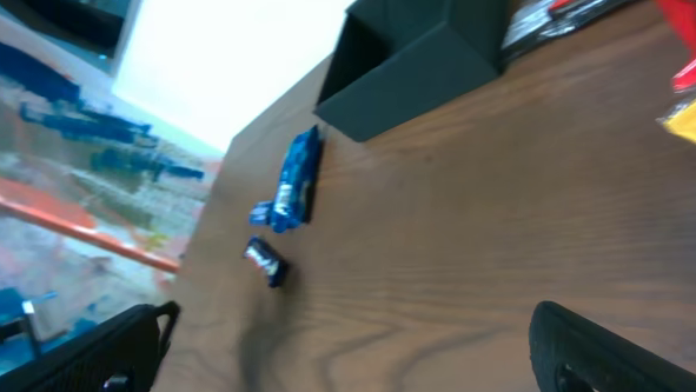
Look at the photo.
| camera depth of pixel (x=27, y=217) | 99.4 cm |
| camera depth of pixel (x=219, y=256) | 73.6 cm |
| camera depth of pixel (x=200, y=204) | 127.6 cm |
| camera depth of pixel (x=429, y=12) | 49.0 cm |
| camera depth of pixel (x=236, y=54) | 90.4 cm |
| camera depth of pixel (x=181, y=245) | 121.6 cm |
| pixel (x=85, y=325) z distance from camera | 102.7 cm |
